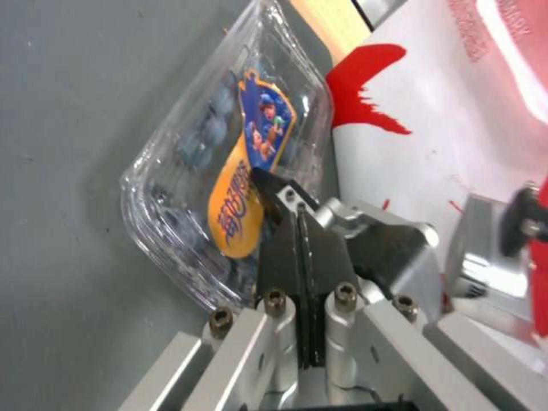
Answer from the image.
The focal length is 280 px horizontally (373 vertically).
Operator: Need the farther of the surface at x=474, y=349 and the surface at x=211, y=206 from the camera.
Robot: the surface at x=211, y=206
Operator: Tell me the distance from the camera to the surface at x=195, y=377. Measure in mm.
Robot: 80 mm
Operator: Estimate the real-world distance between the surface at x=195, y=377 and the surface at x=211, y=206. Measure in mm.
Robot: 90 mm
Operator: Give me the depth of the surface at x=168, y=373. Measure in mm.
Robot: 75 mm
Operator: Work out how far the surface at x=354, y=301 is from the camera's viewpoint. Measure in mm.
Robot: 92 mm
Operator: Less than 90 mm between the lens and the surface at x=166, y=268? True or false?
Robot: false
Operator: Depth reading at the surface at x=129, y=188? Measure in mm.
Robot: 135 mm
